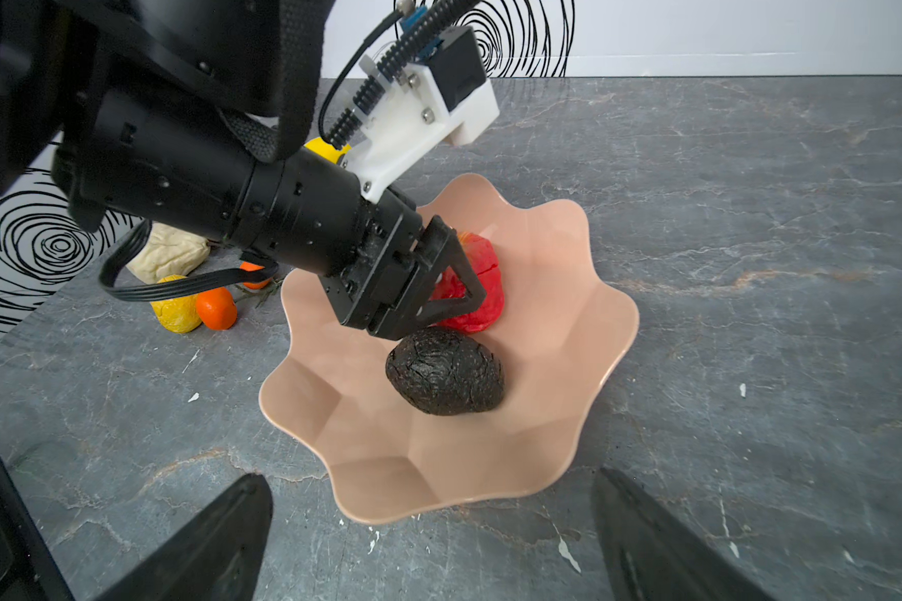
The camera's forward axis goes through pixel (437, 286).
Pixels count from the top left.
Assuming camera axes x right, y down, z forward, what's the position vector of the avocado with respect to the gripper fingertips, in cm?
(0.9, -0.4, 12.3)
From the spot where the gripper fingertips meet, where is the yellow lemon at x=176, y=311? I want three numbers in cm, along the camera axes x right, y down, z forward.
(-25.6, -3.1, 25.6)
